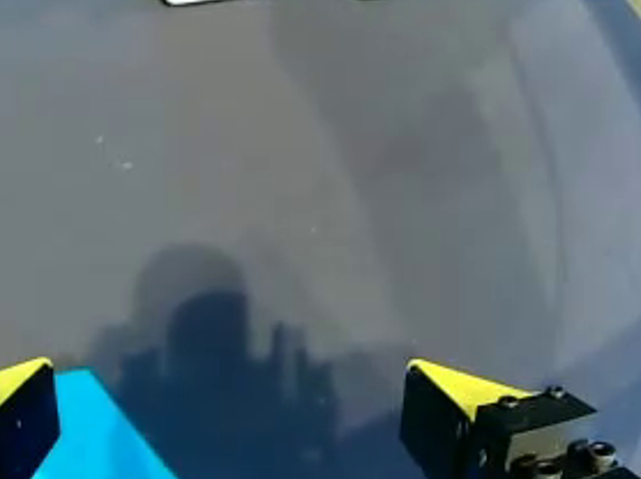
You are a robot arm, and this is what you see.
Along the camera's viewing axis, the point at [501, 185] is 0.354 meters out.
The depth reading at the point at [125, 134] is 0.304 meters.
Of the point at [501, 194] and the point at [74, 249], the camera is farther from the point at [501, 194].
